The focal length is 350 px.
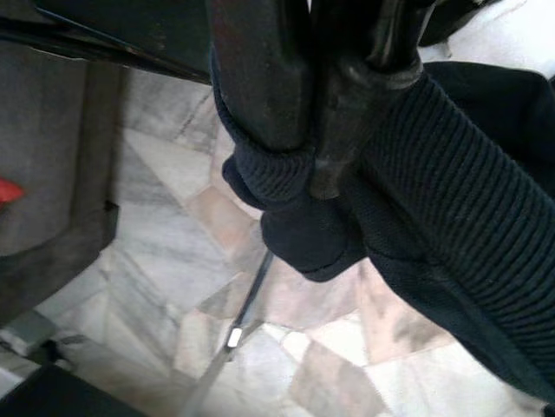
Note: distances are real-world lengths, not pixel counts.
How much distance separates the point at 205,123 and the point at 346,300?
56.1cm

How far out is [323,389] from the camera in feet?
3.18

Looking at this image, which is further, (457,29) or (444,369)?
(444,369)

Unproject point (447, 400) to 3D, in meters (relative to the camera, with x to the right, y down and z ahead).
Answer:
(0.439, 0.489, 0.873)

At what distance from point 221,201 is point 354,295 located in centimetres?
41.3

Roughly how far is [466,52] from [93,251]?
951mm

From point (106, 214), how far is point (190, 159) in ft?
0.87

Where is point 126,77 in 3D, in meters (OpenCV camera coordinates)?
(-0.367, -0.323, 0.830)

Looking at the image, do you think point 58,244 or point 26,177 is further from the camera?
point 58,244

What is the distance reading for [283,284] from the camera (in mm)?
910

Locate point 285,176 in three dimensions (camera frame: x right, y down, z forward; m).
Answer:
(0.002, -0.007, 0.069)

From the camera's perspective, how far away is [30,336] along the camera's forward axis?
1.09 m

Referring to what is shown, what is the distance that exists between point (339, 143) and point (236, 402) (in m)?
1.19

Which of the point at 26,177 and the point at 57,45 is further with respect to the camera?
the point at 26,177

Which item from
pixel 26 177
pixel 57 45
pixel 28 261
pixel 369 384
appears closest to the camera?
pixel 57 45

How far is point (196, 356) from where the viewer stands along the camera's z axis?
3.454 feet

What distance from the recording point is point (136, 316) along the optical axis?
3.485 feet

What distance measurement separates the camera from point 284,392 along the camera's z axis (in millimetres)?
1008

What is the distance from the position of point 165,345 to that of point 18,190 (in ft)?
2.24

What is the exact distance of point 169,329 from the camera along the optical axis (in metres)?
1.04

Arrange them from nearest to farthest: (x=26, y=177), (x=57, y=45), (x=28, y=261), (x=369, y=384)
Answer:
(x=57, y=45) < (x=26, y=177) < (x=28, y=261) < (x=369, y=384)

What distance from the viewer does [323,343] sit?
3.047 ft

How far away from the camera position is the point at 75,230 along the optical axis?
0.79 meters
